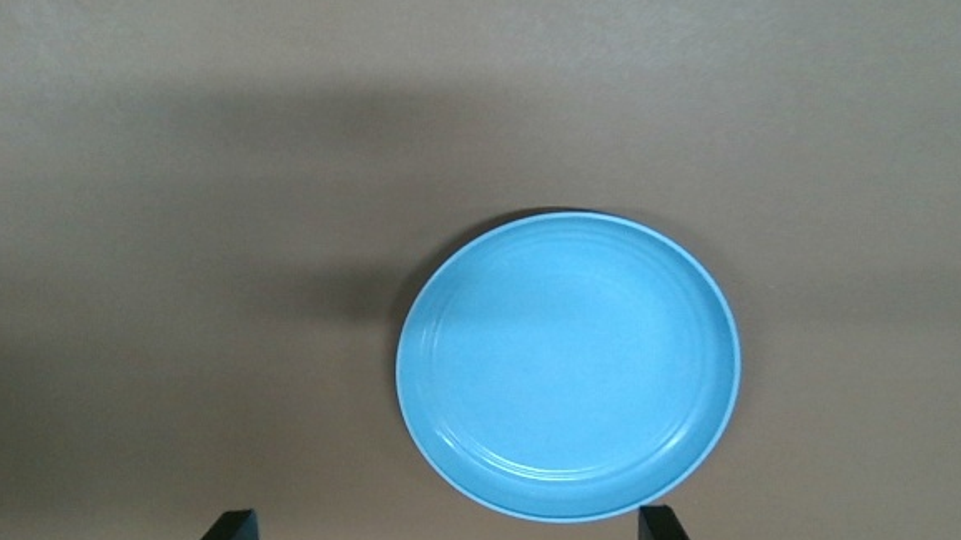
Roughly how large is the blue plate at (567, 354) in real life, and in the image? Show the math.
Actual size ≈ 19.4 cm
Edges: (396, 366), (739, 366)
Apparent size = 739 - 396 = 343 px
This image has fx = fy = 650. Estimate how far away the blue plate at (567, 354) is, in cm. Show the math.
Distance from the camera = focal length × actual size / apparent size = 650 × 19.4 / 343 = 36.8 cm
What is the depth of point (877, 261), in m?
0.365
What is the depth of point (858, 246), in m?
0.363
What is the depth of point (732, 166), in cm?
35.1
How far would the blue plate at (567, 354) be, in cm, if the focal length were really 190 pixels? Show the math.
Distance from the camera = focal length × actual size / apparent size = 190 × 19.4 / 343 = 10.7 cm
